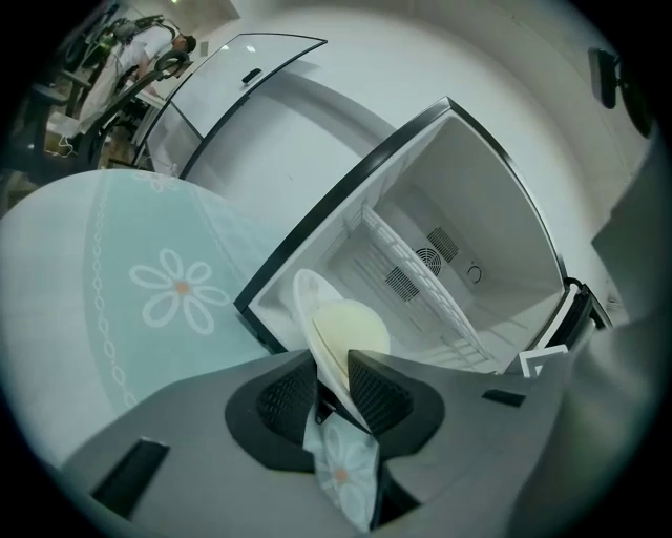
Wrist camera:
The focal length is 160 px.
Between the spot at pixel 398,344 and the spot at pixel 396,377, how far is it?
A: 399 millimetres
B: 754 millimetres
A
Figure out the depth difference between the spot at pixel 263,163 and the closer spot at pixel 363,370
A: 438 millimetres
B: 1239 millimetres
C: 737 millimetres
C
Camera distance of the spot at pixel 436,151?
A: 35 millimetres
B: 215 millimetres
C: 64 millimetres
D: 118 millimetres
B
Where along the depth axis is the spot at pixel 398,344, counting from the camera?
A: 977 millimetres
B: 402 millimetres
C: 258 millimetres
D: 627 millimetres
B
Is the camera more than 500 millimetres away from the spot at pixel 212,276?
A: Yes
B: No
B
How far does the spot at pixel 208,264 lie from the point of view of this shot?
A: 264 millimetres
B: 567 millimetres
A
